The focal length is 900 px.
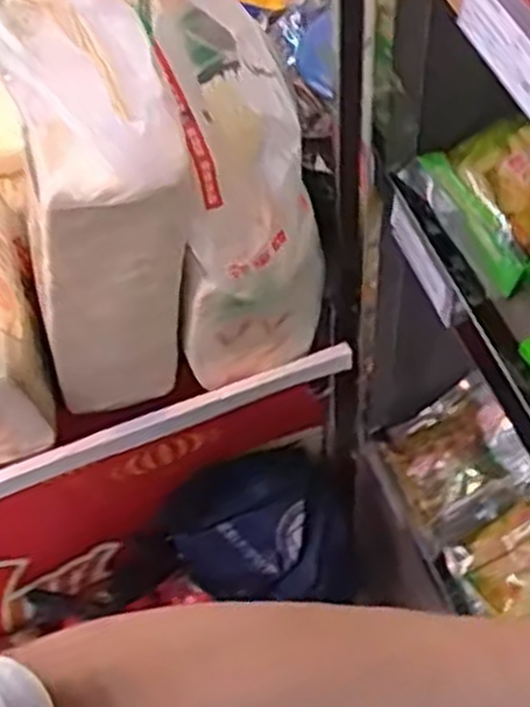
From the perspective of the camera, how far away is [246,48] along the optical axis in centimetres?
78.7

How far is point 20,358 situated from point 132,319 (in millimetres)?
111

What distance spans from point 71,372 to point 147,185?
11.50 inches

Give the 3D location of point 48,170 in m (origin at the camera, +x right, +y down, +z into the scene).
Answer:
(-0.169, -0.142, 0.696)

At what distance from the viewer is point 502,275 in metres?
0.648

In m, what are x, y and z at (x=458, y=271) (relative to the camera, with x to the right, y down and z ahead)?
(0.140, -0.059, 0.643)

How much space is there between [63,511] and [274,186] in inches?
19.78

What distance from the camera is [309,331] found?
3.099 ft

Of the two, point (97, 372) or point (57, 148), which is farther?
point (97, 372)

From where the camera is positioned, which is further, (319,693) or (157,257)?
(157,257)

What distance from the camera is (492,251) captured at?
648mm

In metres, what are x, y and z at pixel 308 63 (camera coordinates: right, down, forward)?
(0.046, -0.308, 0.936)

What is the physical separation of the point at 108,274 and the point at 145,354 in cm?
14.6

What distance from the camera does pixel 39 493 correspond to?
3.201ft

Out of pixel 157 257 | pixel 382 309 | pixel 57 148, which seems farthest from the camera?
pixel 382 309

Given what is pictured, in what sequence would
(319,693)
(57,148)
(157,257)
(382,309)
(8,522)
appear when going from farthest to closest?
(8,522), (382,309), (157,257), (57,148), (319,693)

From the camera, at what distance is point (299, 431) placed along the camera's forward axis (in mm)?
1183

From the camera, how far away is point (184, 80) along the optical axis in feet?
3.150

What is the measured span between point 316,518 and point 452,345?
0.292 metres

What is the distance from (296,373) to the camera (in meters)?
0.965

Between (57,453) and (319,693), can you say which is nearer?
(319,693)

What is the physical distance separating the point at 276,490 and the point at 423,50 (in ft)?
2.240

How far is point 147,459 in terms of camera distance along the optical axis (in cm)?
104.5
